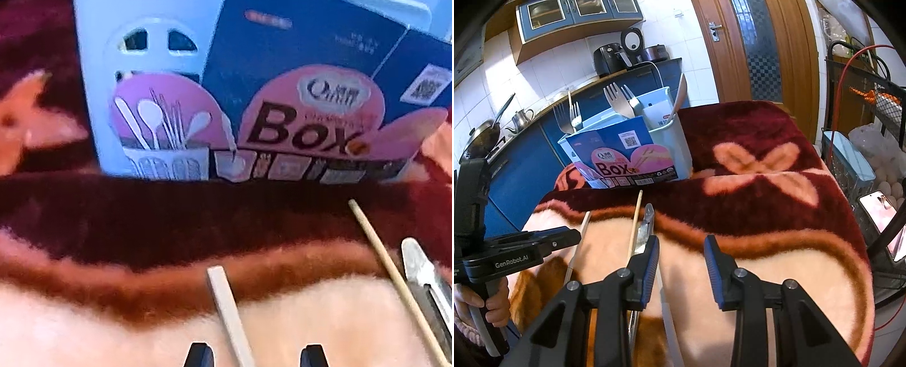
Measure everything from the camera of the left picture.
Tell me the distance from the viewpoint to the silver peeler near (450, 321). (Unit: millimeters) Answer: 145 mm
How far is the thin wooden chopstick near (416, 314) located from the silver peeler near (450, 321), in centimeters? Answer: 1.7 cm
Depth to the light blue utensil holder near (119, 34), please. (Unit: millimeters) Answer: 141 mm
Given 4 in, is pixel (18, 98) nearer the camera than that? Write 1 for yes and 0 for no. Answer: 0
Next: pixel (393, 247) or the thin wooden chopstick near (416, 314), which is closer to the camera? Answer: The thin wooden chopstick near (416, 314)
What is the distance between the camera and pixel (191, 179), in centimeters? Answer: 19.6 cm
